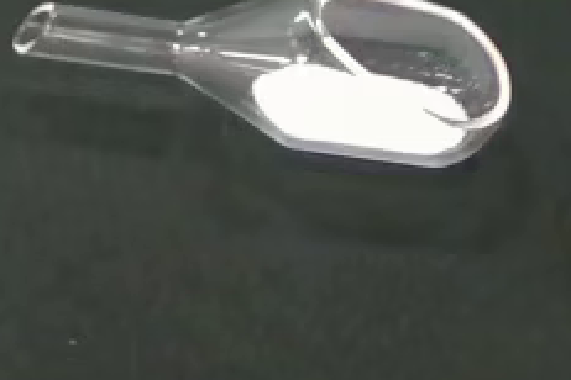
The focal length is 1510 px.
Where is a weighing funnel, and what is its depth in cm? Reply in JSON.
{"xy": [339, 70], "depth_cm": 32.0}
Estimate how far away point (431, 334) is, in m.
0.31
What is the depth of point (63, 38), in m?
0.33
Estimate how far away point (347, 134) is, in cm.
32.6
